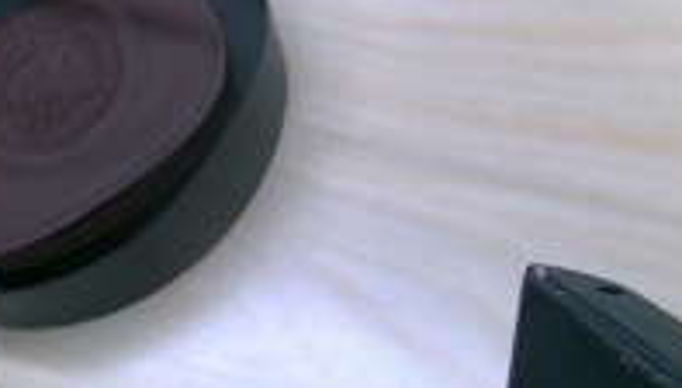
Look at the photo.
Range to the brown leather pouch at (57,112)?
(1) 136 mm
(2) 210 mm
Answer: (2)
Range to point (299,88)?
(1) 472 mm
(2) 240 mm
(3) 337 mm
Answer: (2)
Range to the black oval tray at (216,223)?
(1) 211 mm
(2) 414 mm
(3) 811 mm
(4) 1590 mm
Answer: (1)
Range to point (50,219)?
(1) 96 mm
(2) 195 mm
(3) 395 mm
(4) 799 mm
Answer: (2)
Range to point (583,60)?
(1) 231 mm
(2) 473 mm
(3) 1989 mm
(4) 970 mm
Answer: (1)
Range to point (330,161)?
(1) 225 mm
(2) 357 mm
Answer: (1)
